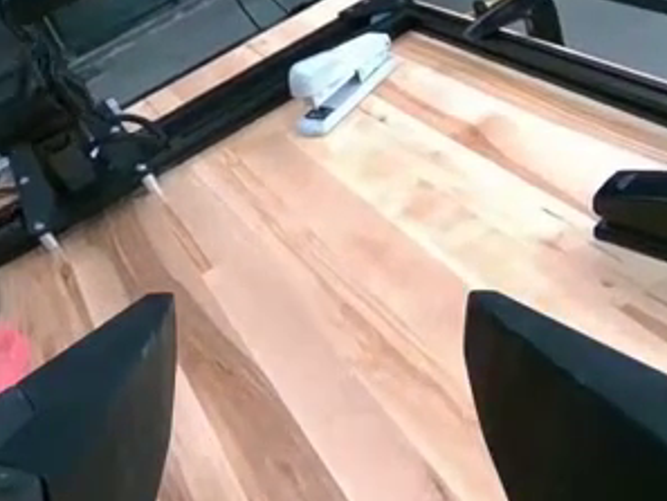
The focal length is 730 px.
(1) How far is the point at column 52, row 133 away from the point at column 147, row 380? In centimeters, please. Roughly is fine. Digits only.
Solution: 61
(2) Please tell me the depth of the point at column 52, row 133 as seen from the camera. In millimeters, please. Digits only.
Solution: 633
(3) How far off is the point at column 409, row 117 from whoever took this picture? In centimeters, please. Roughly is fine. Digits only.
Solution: 63
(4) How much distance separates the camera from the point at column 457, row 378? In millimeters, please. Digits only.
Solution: 416
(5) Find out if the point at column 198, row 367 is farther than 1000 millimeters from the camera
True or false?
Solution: false
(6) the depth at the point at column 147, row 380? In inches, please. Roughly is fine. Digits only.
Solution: 3
